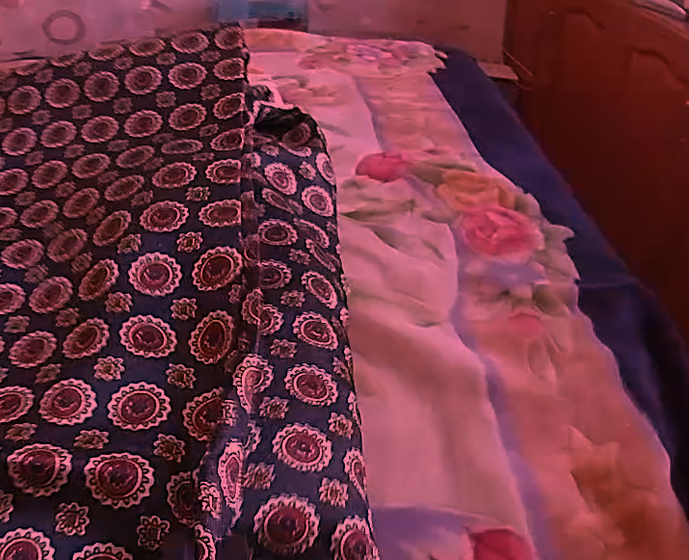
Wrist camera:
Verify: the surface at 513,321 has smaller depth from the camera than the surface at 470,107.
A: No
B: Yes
B
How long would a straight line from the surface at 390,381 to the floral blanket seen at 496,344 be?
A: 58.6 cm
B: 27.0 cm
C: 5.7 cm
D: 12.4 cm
D
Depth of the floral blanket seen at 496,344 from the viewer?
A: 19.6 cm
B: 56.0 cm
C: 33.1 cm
B
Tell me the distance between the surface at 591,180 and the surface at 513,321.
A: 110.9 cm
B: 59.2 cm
A
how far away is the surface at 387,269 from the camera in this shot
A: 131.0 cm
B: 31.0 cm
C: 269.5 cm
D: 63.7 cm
D
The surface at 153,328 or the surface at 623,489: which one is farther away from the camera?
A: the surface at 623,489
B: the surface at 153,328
A
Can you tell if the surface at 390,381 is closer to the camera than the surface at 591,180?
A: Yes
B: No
A
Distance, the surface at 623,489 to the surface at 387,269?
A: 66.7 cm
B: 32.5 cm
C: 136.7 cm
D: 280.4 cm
B
